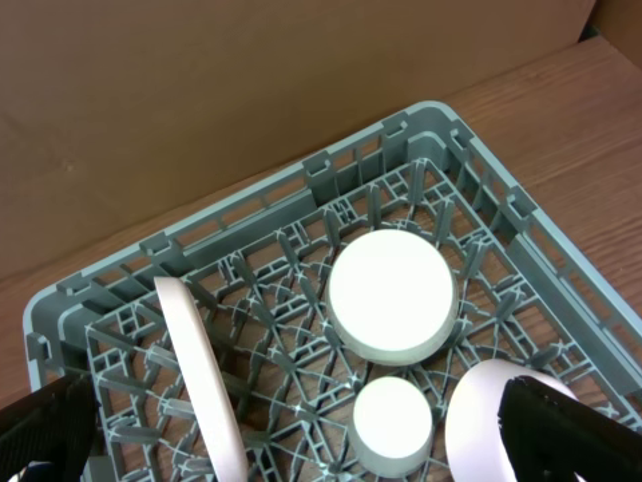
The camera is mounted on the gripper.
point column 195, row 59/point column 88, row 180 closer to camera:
point column 195, row 59
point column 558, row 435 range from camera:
3.0 inches
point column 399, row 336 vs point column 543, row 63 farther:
point column 543, row 63
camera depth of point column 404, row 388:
13.0 inches
